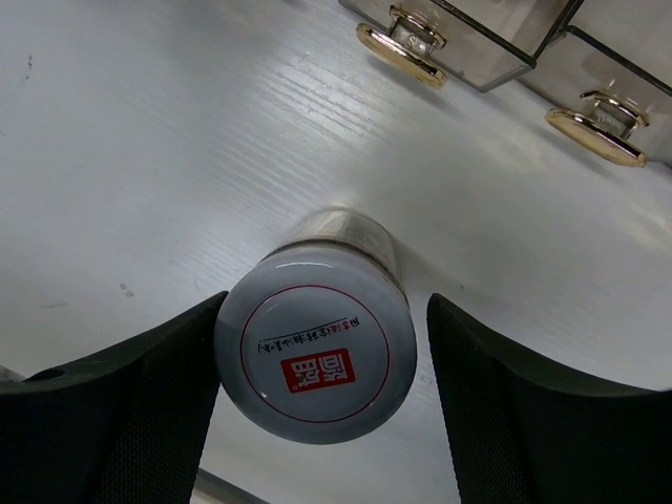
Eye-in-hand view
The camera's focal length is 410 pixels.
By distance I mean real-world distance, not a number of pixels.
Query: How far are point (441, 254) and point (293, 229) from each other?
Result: 7.5cm
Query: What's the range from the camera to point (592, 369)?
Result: 21.3cm
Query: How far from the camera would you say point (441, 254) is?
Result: 20.6cm
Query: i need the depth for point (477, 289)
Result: 20.9cm
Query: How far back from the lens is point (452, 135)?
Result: 19.3cm
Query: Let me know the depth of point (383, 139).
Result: 19.6cm
